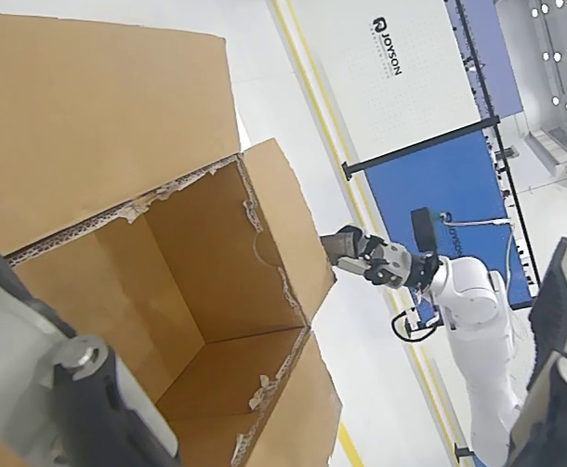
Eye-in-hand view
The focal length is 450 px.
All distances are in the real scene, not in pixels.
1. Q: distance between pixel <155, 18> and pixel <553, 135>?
7.583 m
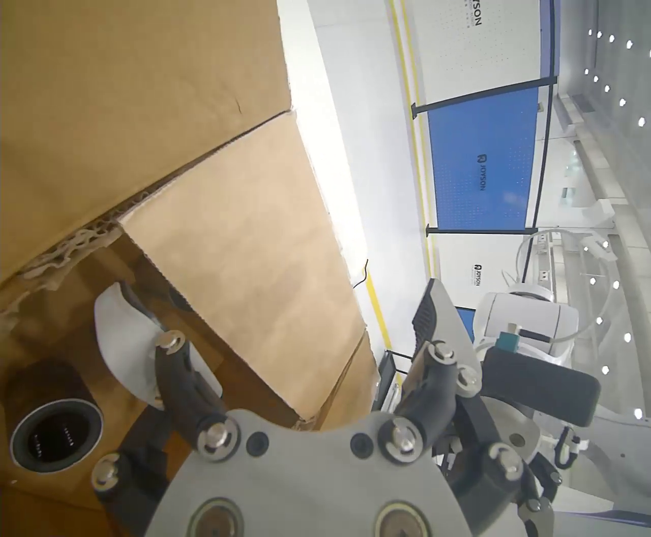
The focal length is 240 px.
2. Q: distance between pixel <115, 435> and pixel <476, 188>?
3.120 m
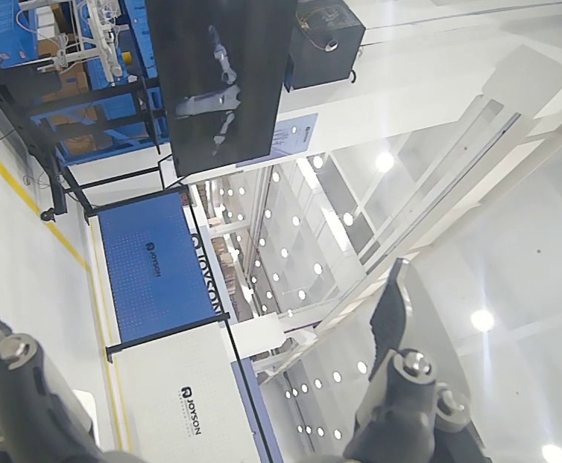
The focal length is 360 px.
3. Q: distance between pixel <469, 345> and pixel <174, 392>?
4.260 m
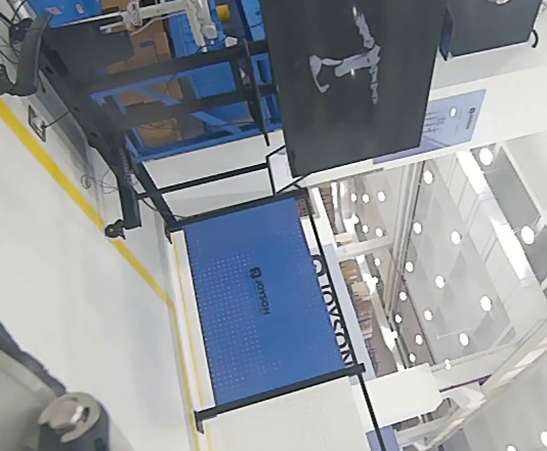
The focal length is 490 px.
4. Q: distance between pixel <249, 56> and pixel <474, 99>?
1.531 m
